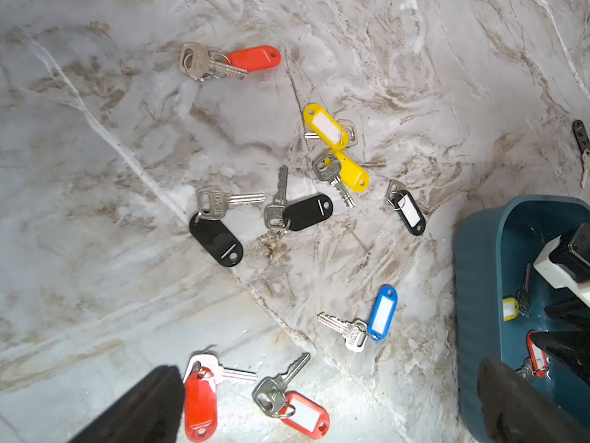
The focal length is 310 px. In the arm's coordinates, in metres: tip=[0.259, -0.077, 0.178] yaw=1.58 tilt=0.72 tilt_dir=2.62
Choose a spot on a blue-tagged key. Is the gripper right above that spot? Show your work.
Blue-tagged key: pixel (386, 302)
Spot straight below the gripper: (246, 300)
Offset right in the picture ≈ 0.128 m
Offset up in the picture ≈ -0.010 m
Picture right, in the arm's axes = (cos(yaw), sin(yaw)) = (cos(1.58), sin(1.58)) = (-0.009, 1.000)
Picture up, in the arm's axes = (-sin(yaw), cos(yaw)) = (-1.000, -0.009)
Move = offset right × picture right + offset up × picture up = 0.128 × (-0.009, 1.000) + (-0.010) × (-1.000, -0.009) = (0.009, 0.128) m
Goal = tip + move = (0.259, -0.077) + (0.009, 0.128) = (0.268, 0.051) m
Distance to move = √(0.009² + 0.128²) = 0.128 m
Lined up (within 0.02 m)? 0.128 ≥ 0.02, so no
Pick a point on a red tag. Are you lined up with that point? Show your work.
Red tag: pixel (254, 59)
Spot straight below the gripper: (246, 300)
Offset right in the picture ≈ -0.001 m
Offset up in the picture ≈ 0.186 m
Picture right, in the arm's axes = (cos(yaw), sin(yaw)) = (cos(1.58), sin(1.58)) = (-0.009, 1.000)
Picture up, in the arm's axes = (-sin(yaw), cos(yaw)) = (-1.000, -0.009)
Move = offset right × picture right + offset up × picture up = -0.001 × (-0.009, 1.000) + 0.186 × (-1.000, -0.009) = (-0.186, -0.003) m
Goal = tip + move = (0.259, -0.077) + (-0.186, -0.003) = (0.073, -0.080) m
Distance to move = √((-0.186)² + (-0.003)²) = 0.186 m
Lined up (within 0.02 m)? 0.186 ≥ 0.02, so no
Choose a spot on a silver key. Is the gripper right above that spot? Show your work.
Silver key: pixel (214, 201)
Spot straight below the gripper: (246, 300)
Offset right in the picture ≈ -0.027 m
Offset up in the picture ≈ 0.072 m
Picture right, in the arm's axes = (cos(yaw), sin(yaw)) = (cos(1.58), sin(1.58)) = (-0.009, 1.000)
Picture up, in the arm's axes = (-sin(yaw), cos(yaw)) = (-1.000, -0.009)
Move = offset right × picture right + offset up × picture up = -0.027 × (-0.009, 1.000) + 0.072 × (-1.000, -0.009) = (-0.072, -0.028) m
Goal = tip + move = (0.259, -0.077) + (-0.072, -0.028) = (0.187, -0.105) m
Distance to move = √((-0.072)² + (-0.028)²) = 0.077 m
Lined up (within 0.02 m)? 0.077 ≥ 0.02, so no
